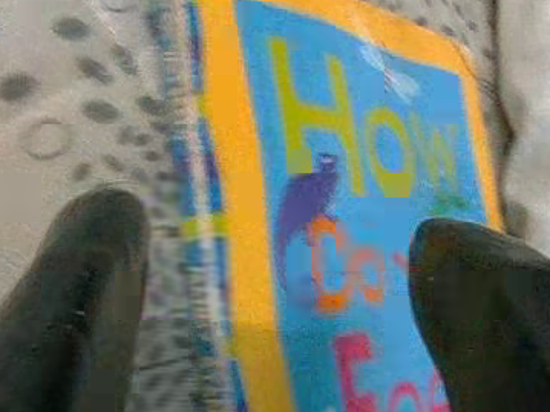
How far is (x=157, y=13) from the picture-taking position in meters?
0.145

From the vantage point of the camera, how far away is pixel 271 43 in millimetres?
170

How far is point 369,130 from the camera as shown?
0.197 m

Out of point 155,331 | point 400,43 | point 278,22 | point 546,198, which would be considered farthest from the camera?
point 546,198

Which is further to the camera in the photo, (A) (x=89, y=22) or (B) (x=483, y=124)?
(B) (x=483, y=124)

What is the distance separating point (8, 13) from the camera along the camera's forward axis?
12.1cm

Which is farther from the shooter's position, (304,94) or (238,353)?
(304,94)

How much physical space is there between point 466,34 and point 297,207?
5.81 inches

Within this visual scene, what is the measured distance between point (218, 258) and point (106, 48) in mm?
53

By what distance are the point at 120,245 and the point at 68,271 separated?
0.012 meters

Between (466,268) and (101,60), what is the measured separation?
9.0cm

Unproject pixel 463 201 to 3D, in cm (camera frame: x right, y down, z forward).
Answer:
(7.1, -0.2, 23.8)

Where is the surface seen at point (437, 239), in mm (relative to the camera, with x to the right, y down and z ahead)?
(25, 5, 99)

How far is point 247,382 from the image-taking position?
14.2cm

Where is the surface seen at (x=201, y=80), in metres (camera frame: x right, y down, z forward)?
(-0.018, -0.030, 0.150)

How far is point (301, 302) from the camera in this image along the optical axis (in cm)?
15.9

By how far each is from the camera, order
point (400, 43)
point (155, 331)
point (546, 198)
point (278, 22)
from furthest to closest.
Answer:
point (546, 198) → point (400, 43) → point (278, 22) → point (155, 331)

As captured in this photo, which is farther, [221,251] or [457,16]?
[457,16]

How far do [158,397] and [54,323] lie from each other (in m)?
0.066

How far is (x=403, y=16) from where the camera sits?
9.24 inches

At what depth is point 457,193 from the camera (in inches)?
9.30

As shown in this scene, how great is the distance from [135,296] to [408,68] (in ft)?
0.522

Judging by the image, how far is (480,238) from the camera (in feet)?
0.294
